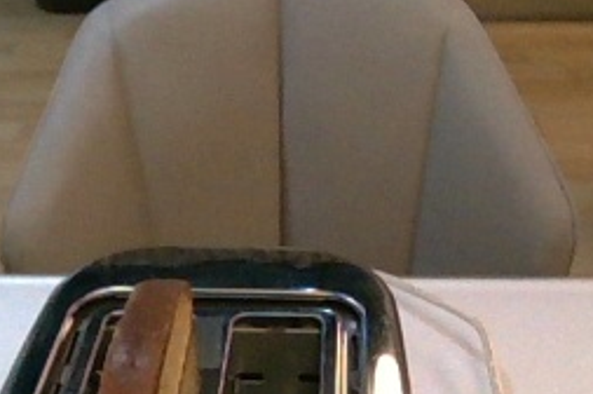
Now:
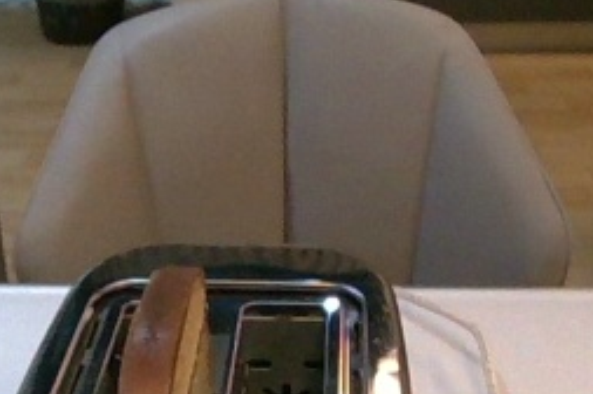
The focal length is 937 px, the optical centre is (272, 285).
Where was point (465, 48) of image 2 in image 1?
[468, 25]
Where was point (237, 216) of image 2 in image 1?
[232, 200]
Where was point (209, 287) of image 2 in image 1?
[197, 297]
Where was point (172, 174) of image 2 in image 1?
[163, 156]
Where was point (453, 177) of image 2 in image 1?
[455, 159]
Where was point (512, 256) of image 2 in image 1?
[516, 242]
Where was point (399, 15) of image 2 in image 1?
out of view
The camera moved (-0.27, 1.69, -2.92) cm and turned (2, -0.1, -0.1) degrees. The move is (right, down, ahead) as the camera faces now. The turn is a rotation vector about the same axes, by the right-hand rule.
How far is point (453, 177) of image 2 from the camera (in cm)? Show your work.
In image 1: (455, 159)
Lens distortion: small
Without the rotation = (455, 159) rotated by (-2, 0.1, 0.1) degrees = (456, 192)
Parallax in y = 192 - 177 = 15 px
Pixels from centre = 192 - 285 = -93 px
Depth = (focal length * move down - pixels from centre * move ahead) / parallax = (937 * 1.69 - (-93) * (-2.92)) / 15 = (1583.53 - 271.56) / 15 = 1311.97 / 15 = 87.5 cm
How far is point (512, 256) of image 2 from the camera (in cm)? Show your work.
In image 1: (516, 242)
Lens distortion: small
Without the rotation = (516, 242) rotated by (-2, 0.1, 0.1) degrees = (518, 275)
Parallax in y = 275 - 256 = 19 px
Pixels from centre = 275 - 285 = -10 px
Depth = (focal length * move down - pixels from centre * move ahead) / parallax = (937 * 1.69 - (-10) * (-2.92)) / 19 = (1583.53 - 29.2) / 19 = 1554.33 / 19 = 81.8 cm
